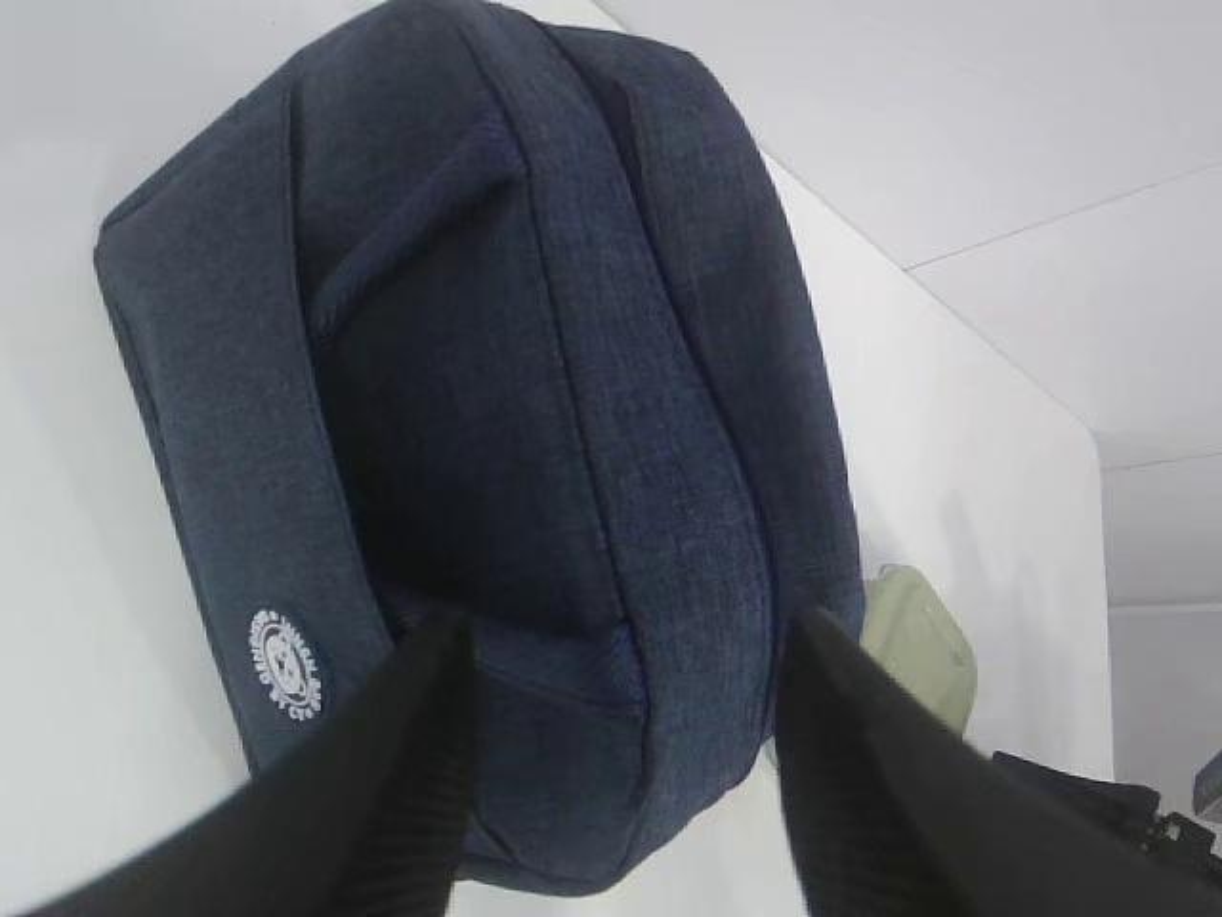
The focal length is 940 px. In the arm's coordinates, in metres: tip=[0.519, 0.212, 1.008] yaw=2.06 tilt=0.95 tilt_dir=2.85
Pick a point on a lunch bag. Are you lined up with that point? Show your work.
Lunch bag: pixel (514, 421)
Spot straight below the gripper: (67, 669)
Error right in the image ≈ 0.033 m
Error up in the image ≈ 0.053 m
Image right, in the arm's axes = (cos(yaw), sin(yaw)) = (cos(2.06), sin(2.06)) = (-0.470, 0.883)
Image up, in the arm's axes = (-sin(yaw), cos(yaw)) = (-0.883, -0.470)
Move = error right · image right + error up · image up = 0.033 · (-0.470, 0.883) + 0.053 · (-0.883, -0.470) = (-0.062, 0.004) m
Goal = tip + move = (0.519, 0.212) + (-0.062, 0.004) = (0.457, 0.216) m
Distance to move = √((-0.062)² + 0.004²) = 0.062 m
Lined up (within 0.02 m)? 0.062 ≥ 0.02, so no
